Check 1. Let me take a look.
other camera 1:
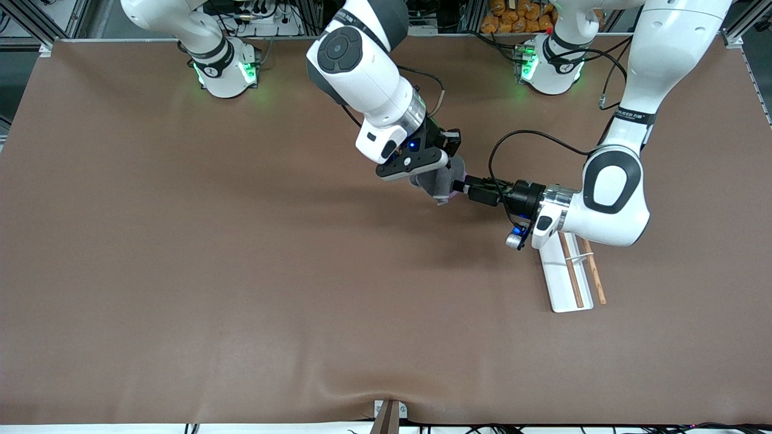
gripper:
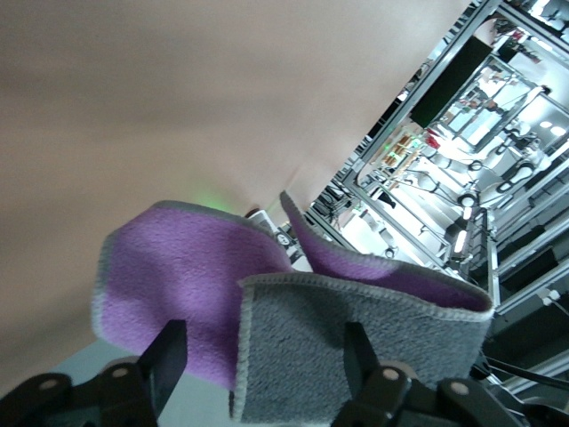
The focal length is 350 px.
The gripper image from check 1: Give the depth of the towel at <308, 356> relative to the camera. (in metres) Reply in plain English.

The depth of the towel at <308, 356> is 0.164 metres.

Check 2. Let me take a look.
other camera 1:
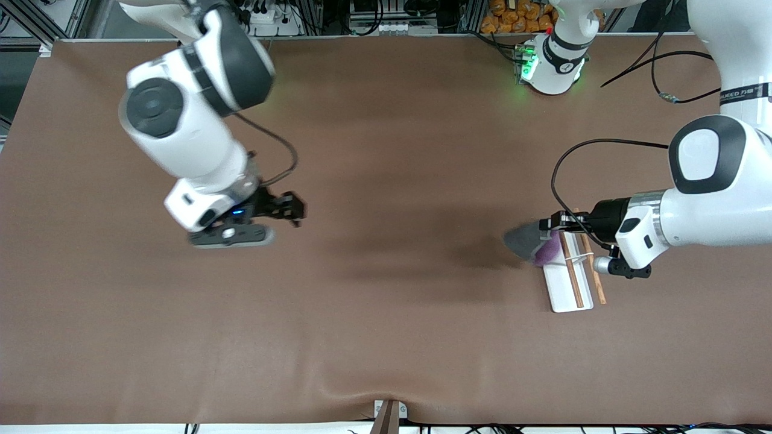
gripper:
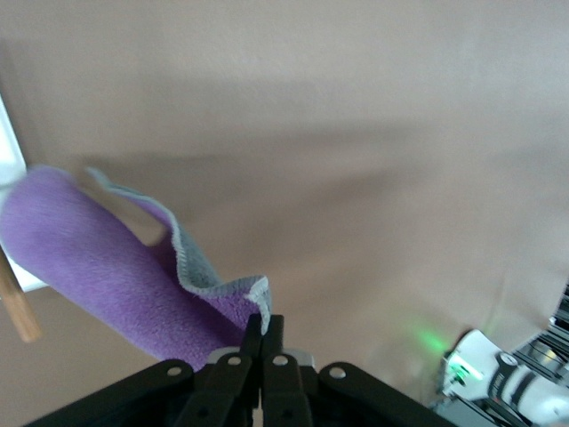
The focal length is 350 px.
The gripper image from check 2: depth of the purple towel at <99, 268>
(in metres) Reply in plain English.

From the lens, the purple towel at <99, 268> is about 0.235 metres away.

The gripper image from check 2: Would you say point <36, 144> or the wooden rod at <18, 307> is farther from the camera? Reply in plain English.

From the camera's viewpoint, the farther of point <36, 144> and the wooden rod at <18, 307> is point <36, 144>.

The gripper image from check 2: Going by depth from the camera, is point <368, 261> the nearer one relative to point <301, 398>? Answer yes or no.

no

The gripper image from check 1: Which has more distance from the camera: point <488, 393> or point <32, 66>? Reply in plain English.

Of the pair point <32, 66> and point <488, 393>, the one farther out is point <32, 66>.

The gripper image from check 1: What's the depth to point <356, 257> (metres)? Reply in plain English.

Point <356, 257> appears at a camera distance of 0.160 metres.

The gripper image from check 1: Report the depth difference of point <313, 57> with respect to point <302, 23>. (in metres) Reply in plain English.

Point <313, 57> is more remote from the camera than point <302, 23> by 0.096 metres.

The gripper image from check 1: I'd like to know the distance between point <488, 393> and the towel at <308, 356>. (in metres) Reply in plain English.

The actual distance between point <488, 393> and the towel at <308, 356> is close to 0.081 metres.

